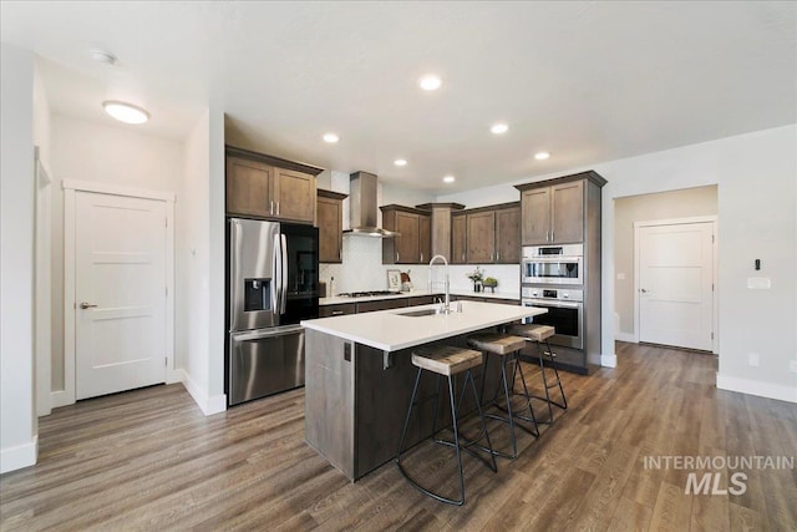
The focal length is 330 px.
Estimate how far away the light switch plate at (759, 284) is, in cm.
349.2
